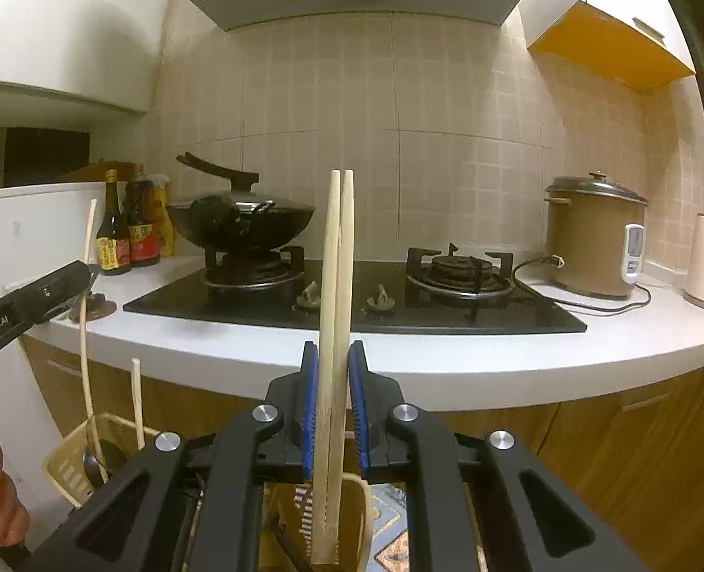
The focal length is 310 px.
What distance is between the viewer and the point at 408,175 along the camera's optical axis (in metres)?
0.795

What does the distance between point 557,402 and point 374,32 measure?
0.962 metres

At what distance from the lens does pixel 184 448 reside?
0.062 m

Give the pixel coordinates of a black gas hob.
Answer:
[356, 303]

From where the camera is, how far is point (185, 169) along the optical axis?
82.7 cm

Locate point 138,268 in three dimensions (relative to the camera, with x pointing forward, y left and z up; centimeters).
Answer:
(70.7, 57.5, 4.5)

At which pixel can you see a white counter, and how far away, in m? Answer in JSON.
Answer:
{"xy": [437, 348], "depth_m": 0.341}

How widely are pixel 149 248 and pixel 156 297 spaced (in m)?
0.366

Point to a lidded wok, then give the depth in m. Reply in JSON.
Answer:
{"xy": [238, 221], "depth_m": 0.465}

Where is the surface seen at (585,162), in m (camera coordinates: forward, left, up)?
(0.725, -0.739, 0.376)

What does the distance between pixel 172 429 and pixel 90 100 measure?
2.811 feet

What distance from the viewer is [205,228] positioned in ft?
1.596

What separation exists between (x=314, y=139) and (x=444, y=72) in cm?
42.3

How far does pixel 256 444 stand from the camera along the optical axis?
0.068 meters

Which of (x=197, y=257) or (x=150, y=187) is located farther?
(x=197, y=257)

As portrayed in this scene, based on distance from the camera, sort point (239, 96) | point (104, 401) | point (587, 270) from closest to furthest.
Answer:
point (104, 401) < point (587, 270) < point (239, 96)

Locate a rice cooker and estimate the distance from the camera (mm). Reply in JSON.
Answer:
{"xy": [590, 236], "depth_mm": 494}

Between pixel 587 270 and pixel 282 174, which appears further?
pixel 282 174

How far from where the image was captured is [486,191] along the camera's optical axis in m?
0.788

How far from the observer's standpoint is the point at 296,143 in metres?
0.791

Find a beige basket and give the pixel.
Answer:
(63, 461)

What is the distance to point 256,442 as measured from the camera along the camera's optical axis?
6.8cm
